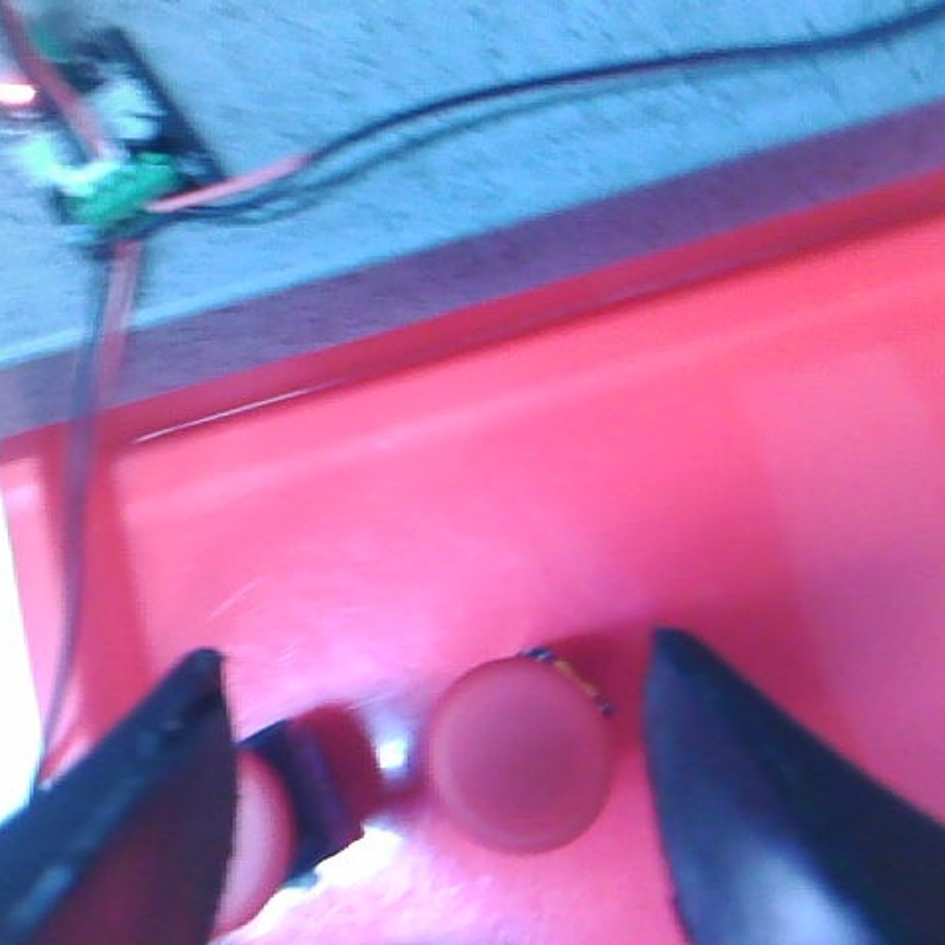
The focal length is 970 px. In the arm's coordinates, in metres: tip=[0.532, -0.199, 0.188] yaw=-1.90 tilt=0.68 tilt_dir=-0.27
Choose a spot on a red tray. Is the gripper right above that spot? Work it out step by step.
Red tray: at (796, 457)
Going straight down, the gripper lands at: (472, 740)
Gap right in the image ≈ 0.094 m
Gap up in the image ≈ 0.078 m
Image right, in the arm's axes = (cos(yaw), sin(yaw)) = (cos(-1.90), sin(-1.90)) = (-0.323, -0.946)
Image up, in the arm's axes = (-sin(yaw), cos(yaw)) = (0.946, -0.323)
Move = gap right × image right + gap up × image up = 0.094 × (-0.323, -0.946) + 0.078 × (0.946, -0.323) = (0.043, -0.114) m
Target = tip + move = (0.532, -0.199) + (0.043, -0.114) = (0.575, -0.313) m
Distance to move = √(0.043² + (-0.114)²) = 0.122 m
Lined up (within 0.02 m)? 0.122 ≥ 0.02, so no
